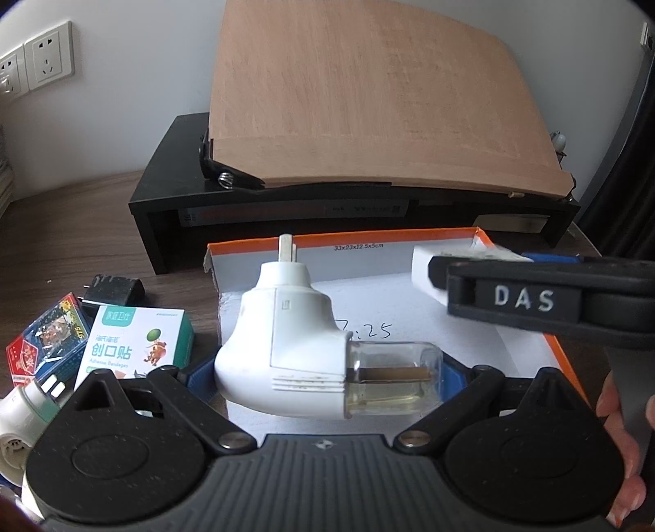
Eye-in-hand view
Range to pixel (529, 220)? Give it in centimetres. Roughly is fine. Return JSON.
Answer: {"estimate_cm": 33}
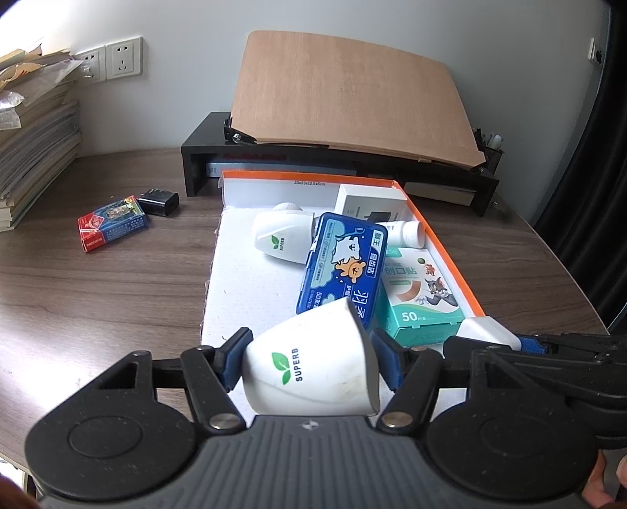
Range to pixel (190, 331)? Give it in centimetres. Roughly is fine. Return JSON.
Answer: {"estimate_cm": 23}
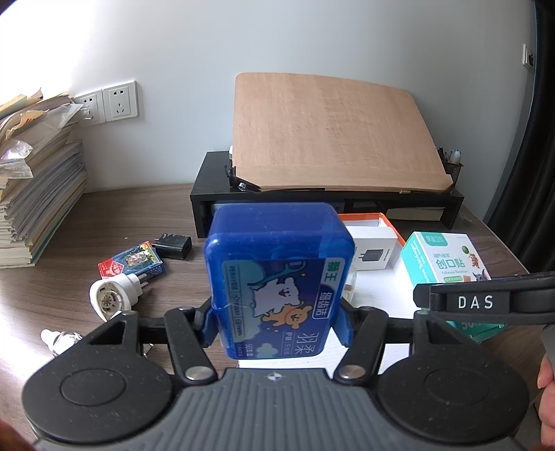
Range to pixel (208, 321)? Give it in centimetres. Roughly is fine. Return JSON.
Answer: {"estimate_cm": 11}
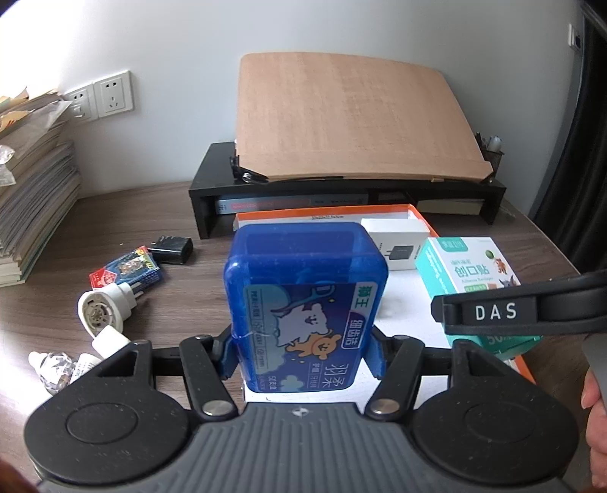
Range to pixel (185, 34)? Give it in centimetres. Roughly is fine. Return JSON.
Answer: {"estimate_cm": 35}
